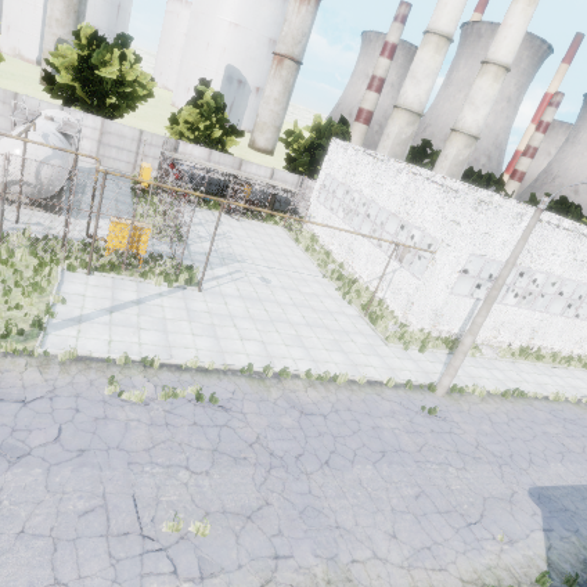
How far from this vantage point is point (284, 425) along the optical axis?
14071 millimetres

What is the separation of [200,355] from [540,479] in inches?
514

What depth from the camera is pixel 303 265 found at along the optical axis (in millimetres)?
29695

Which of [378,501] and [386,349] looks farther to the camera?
[386,349]

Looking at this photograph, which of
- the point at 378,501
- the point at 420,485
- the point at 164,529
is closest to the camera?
the point at 164,529

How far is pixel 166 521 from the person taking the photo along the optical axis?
32.1ft

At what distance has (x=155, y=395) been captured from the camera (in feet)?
43.3

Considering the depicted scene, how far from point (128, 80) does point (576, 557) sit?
133 ft

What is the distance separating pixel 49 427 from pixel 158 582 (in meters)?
4.80

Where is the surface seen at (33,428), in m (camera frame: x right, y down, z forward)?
(-6.38, 3.32, 10.78)

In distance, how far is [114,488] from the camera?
10.0m

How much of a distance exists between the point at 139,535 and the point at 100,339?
7.39m

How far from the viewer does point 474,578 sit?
1122cm

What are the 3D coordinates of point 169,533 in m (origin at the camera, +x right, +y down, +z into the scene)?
(-2.68, 5.18, 9.54)

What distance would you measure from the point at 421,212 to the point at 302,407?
50.2 feet

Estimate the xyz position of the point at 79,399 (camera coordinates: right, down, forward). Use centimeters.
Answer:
(-592, 293, 1215)

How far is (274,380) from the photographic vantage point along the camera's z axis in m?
16.2

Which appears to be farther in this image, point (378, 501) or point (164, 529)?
point (378, 501)

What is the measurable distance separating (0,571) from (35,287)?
10.6 m

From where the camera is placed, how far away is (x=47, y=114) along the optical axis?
86.8 feet

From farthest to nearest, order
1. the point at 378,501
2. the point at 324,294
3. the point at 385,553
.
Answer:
the point at 324,294 → the point at 378,501 → the point at 385,553

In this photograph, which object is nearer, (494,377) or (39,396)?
(39,396)

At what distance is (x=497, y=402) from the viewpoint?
67.9 ft
